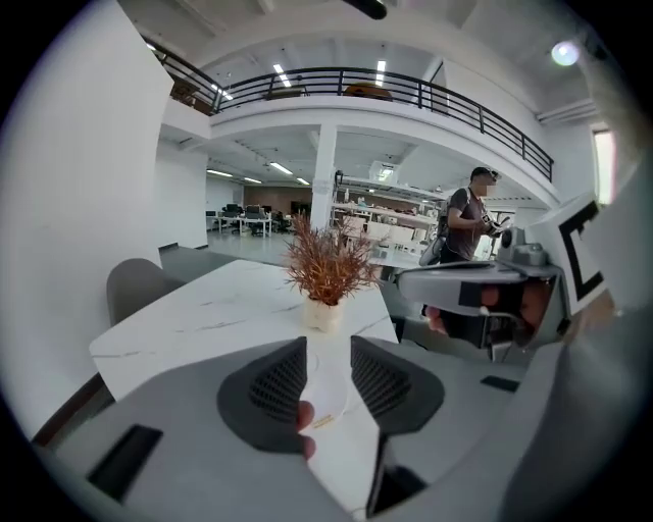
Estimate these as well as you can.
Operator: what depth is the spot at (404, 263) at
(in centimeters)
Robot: Looks like 244 cm.
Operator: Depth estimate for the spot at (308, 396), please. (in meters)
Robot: It's roughly 0.20 m from the lens.
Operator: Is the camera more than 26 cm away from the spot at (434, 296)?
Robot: nope
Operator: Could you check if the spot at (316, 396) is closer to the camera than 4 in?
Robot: nope
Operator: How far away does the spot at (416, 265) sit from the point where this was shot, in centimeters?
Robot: Depth: 245 cm.
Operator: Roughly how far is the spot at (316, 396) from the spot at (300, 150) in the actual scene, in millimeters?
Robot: About 4362 mm.
